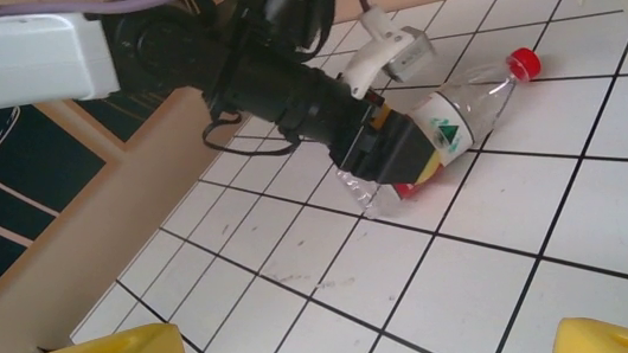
Q1. Pulling the red cap at pixel <525, 64> toward the side edge of the photo it's farthest from: left or right?
A: right B: left
A1. B: left

Q2. Would a gripper entering from the right border of the photo reach the red cap at pixel <525, 64> sooner than one entering from the left border?
A: no B: yes
A2. B: yes

Q3. Would the bottle at pixel <461, 111> mostly fit inside a crop of the image's right half?
A: yes B: no
A3. A: yes

